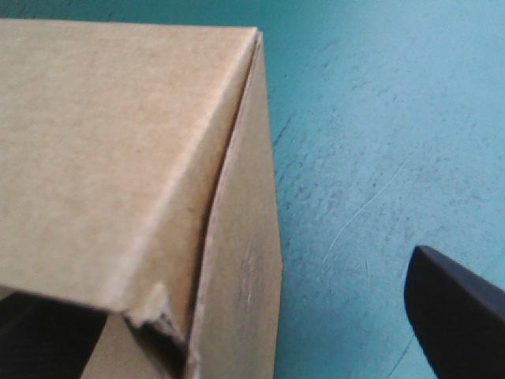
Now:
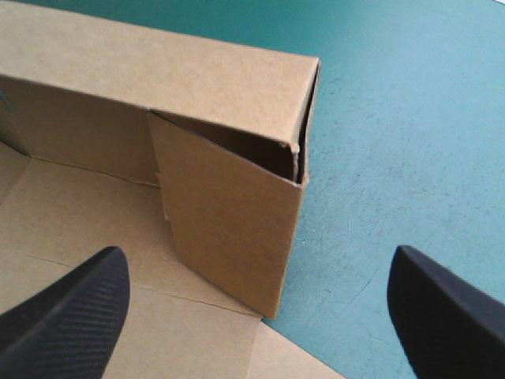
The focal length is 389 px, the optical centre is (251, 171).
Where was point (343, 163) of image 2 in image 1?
[350, 170]
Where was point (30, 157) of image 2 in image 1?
out of view
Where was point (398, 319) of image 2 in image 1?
on the gripper
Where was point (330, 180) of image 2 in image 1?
[333, 198]
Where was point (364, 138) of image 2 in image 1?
[378, 127]
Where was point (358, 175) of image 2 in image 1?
[374, 185]
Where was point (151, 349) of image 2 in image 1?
out of view
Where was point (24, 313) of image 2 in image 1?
on the gripper
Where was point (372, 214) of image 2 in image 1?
[401, 243]
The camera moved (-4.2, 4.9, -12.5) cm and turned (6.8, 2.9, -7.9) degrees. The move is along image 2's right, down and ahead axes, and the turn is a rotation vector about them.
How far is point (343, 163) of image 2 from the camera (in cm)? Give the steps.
In image 1: (350, 170)
Lens distortion: small
Corrected for the turn = (350, 170) rotated by (-6.8, -2.9, 7.9) degrees = (326, 228)
Parallax in y = 228 - 163 = 65 px
Pixels from centre = 228 - 171 = 57 px
Depth = (focal length · move down - pixels from centre · move ahead) / parallax = (389 · 4.9 - 57 · (-12.5)) / 65 = (1906.1 - (-712.5)) / 65 = 2618.6 / 65 = 40.3 cm
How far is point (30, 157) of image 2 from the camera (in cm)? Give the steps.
In image 1: out of view, so can't triangulate
Estimated depth ≈ 41.1 cm
